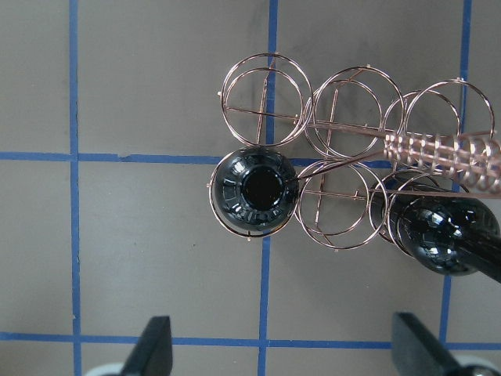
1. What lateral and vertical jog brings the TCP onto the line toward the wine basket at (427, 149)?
5.4 cm to the right and 7.6 cm up to line up with the wine basket at (427, 149).
